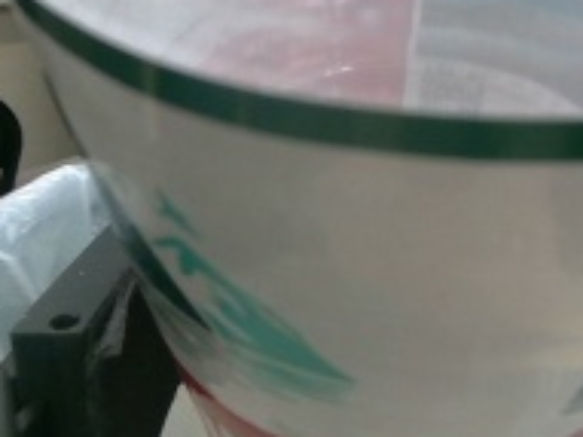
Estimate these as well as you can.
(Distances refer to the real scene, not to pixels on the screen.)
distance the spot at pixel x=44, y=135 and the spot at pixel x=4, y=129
roughly 85.0 centimetres
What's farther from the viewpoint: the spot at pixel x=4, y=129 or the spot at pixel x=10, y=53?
the spot at pixel x=10, y=53
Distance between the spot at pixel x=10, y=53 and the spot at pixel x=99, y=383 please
roughly 162.2 centimetres
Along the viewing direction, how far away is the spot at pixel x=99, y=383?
roughly 7.1 centimetres
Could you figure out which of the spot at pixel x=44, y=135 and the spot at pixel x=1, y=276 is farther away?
the spot at pixel x=44, y=135
